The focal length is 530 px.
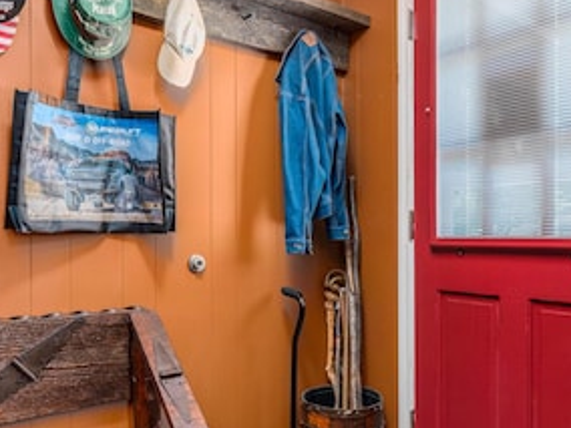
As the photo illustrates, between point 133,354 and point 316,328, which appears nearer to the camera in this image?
point 133,354

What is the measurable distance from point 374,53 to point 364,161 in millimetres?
471

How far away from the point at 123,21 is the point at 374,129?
3.42 ft

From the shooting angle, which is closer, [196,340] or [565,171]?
[565,171]

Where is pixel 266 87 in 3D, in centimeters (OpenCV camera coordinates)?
(-6, -51, 227)

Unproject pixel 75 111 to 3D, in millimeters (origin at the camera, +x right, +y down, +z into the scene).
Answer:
(-642, -316, 1850)

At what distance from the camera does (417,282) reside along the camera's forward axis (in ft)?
6.90

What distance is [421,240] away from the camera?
2.09 m

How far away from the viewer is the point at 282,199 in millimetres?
2291

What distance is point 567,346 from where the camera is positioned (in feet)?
5.13

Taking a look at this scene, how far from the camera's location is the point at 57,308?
1.83 metres

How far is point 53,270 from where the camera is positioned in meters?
1.83

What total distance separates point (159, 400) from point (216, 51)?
4.23 feet

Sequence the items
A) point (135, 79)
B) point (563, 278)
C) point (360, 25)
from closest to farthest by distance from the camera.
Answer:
point (563, 278), point (135, 79), point (360, 25)

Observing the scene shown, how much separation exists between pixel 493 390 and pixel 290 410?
866 mm

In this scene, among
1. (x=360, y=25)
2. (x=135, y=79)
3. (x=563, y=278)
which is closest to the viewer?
(x=563, y=278)

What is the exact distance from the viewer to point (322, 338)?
2.37m

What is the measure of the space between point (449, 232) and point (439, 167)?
0.83 feet

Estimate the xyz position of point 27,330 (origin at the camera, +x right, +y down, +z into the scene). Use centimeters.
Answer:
(-75, 36, 173)

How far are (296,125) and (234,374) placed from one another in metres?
1.02

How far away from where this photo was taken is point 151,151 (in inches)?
76.7

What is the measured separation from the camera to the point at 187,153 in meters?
2.08

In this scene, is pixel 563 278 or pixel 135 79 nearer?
pixel 563 278
